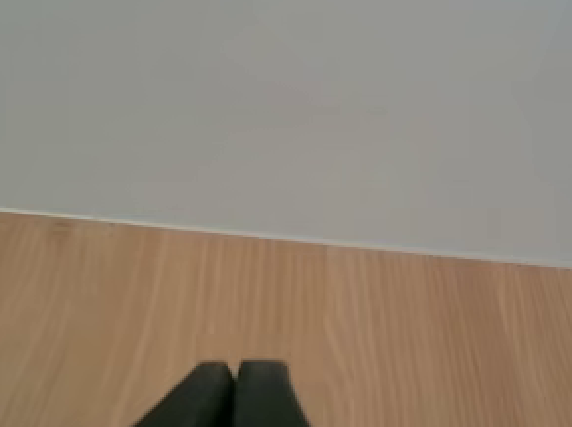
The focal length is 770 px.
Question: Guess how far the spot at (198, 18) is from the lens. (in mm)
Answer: Maybe 318 millimetres.

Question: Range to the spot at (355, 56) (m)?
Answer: It's 0.324 metres away.

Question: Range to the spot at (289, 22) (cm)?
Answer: 31.6 centimetres or so.

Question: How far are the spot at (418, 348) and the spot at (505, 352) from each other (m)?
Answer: It's about 0.039 metres.

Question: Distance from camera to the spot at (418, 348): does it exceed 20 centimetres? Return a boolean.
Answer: True

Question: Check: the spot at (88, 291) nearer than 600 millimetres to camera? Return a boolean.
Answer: True

